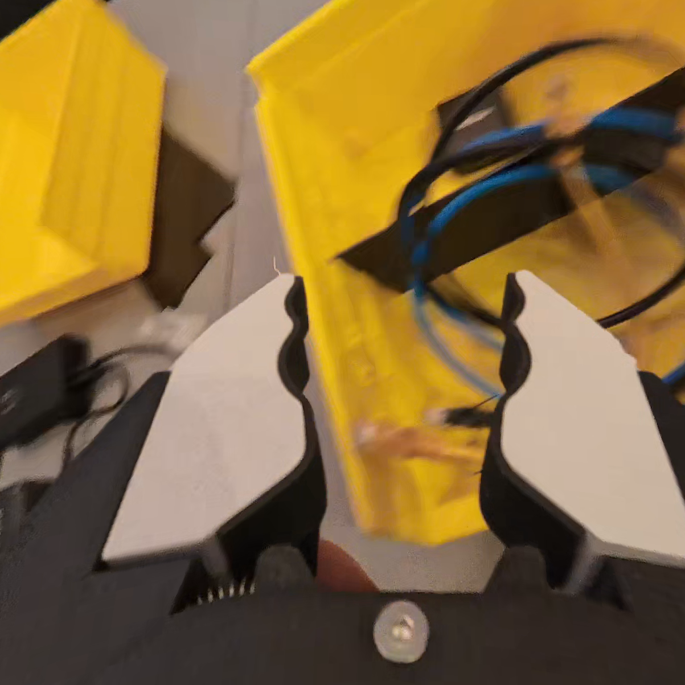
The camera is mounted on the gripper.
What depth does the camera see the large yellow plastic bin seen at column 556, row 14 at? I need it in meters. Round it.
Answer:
approximately 0.27 meters
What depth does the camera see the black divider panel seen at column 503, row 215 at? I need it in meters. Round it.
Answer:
approximately 0.24 meters
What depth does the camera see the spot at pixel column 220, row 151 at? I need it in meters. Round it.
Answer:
approximately 0.47 meters
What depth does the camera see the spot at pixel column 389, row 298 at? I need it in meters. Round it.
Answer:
approximately 0.29 meters
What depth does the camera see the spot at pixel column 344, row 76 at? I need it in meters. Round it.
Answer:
approximately 0.30 meters
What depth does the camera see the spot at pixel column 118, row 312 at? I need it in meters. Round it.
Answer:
approximately 0.48 meters
